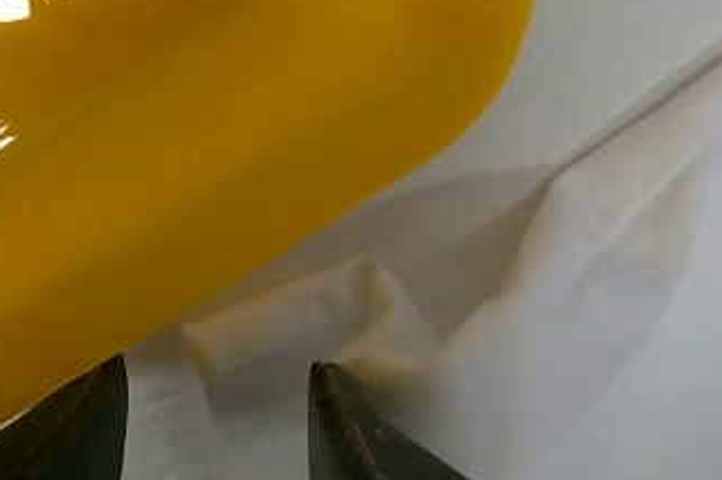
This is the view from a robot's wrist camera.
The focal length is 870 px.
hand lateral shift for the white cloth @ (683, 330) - right: 9.1 cm
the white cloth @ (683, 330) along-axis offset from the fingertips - 2.0 cm
